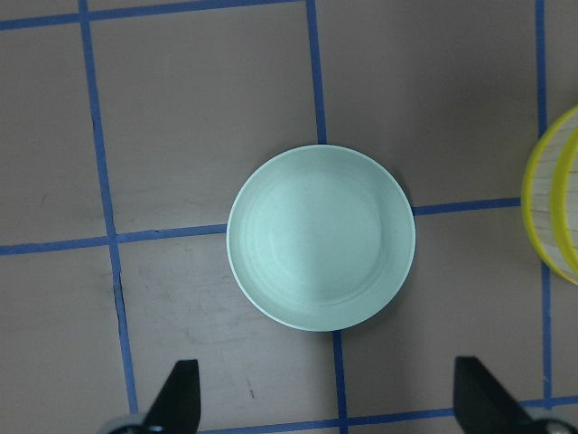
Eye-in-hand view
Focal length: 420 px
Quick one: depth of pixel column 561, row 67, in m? 0.452 m
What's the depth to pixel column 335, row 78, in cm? 45.1 cm
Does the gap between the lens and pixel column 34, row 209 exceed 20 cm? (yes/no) Yes
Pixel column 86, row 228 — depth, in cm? 46.5 cm
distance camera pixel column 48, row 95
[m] 0.451 m
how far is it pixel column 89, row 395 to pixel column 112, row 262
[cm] 16.1 cm
